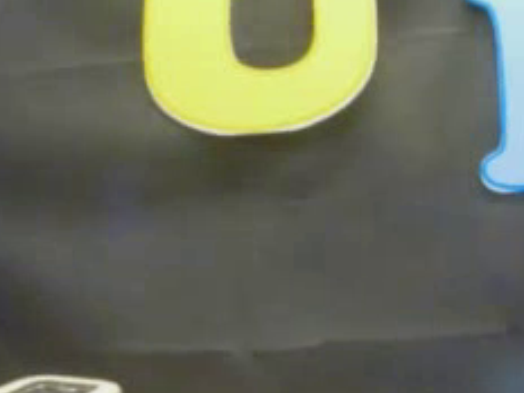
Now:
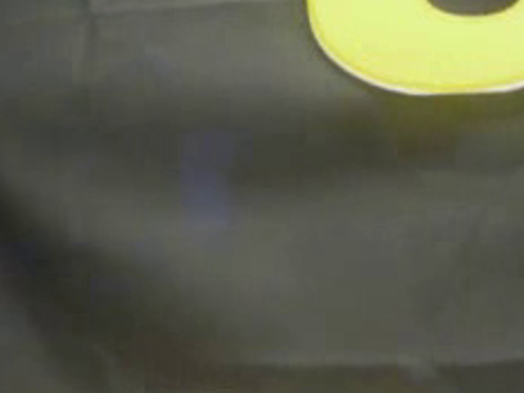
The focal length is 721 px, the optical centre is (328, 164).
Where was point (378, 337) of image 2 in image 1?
[206, 330]
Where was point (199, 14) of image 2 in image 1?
[63, 73]
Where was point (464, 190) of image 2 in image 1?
[267, 210]
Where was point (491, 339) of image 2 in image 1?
[296, 331]
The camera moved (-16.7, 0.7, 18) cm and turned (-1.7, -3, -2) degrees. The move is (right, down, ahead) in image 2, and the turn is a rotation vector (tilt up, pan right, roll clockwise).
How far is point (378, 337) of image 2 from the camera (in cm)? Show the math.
Match in image 1: (206, 330)
Lens distortion: too large to triangulate
Estimated depth ≈ 71.9 cm
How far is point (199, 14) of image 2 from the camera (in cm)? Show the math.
Match in image 1: (63, 73)
Lens distortion: too large to triangulate
Estimated depth ≈ 77.0 cm
